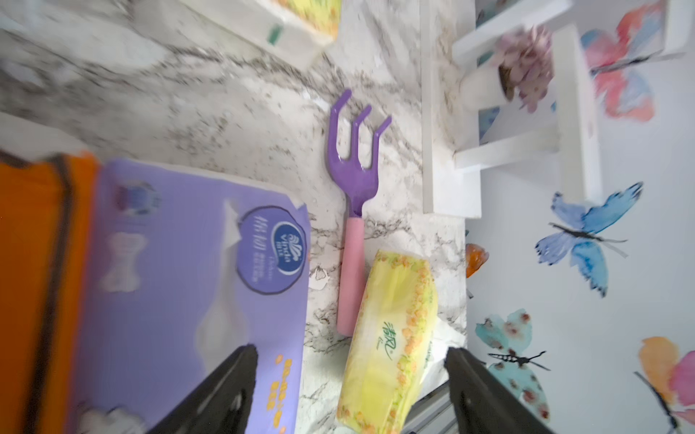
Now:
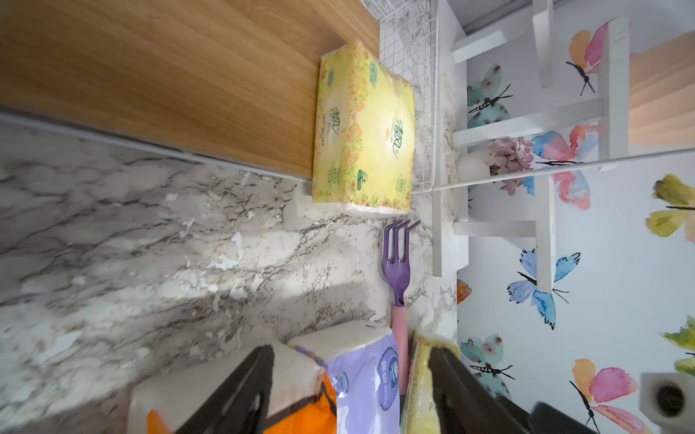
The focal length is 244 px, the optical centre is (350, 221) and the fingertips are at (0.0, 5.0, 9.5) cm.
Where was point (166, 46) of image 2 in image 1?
out of view
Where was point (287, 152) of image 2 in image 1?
out of view
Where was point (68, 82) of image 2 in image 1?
out of view
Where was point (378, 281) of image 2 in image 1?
[322, 178]
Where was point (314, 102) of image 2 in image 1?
out of view
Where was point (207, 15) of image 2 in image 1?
out of view
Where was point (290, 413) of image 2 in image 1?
out of view
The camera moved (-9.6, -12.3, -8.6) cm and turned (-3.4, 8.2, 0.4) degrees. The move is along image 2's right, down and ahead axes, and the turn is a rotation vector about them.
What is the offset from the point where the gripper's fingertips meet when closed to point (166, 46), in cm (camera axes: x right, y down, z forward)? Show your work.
In image 1: out of view, so can't triangulate
Depth by eye ≈ 13.5 cm
Right of the camera ≈ -10.2 cm
Down from the camera ≈ -9.1 cm
From the fingertips = (right, down, depth) − fingertips = (-10.2, -9.1, 13.5) − (0.0, 5.0, 9.5) = (-10.2, -14.1, 4.0) cm
If I closed now, would that point be between the fingertips? no
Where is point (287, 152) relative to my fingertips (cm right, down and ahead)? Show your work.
In image 1: out of view, so can't triangulate
Depth by eye ≈ 19.4 cm
Right of the camera ≈ -5.0 cm
Down from the camera ≈ -5.1 cm
From the fingertips = (right, down, depth) − fingertips = (-5.0, -5.1, 19.4) − (0.0, 5.0, 9.5) = (-5.0, -10.1, 9.9) cm
If I closed now, would that point be between the fingertips? no
